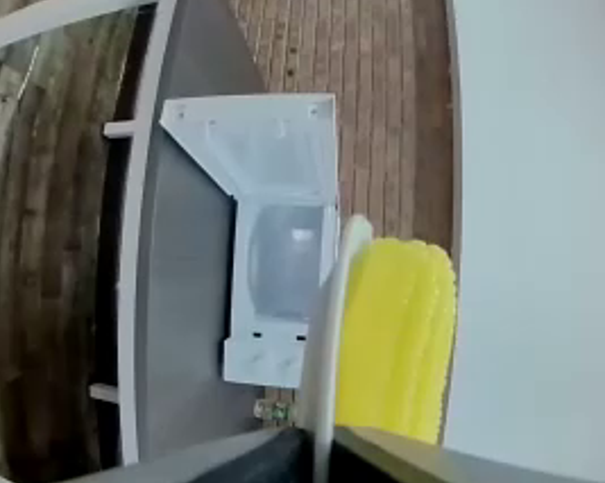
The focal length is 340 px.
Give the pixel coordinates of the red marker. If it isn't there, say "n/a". n/a
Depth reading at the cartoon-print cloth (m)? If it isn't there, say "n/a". n/a
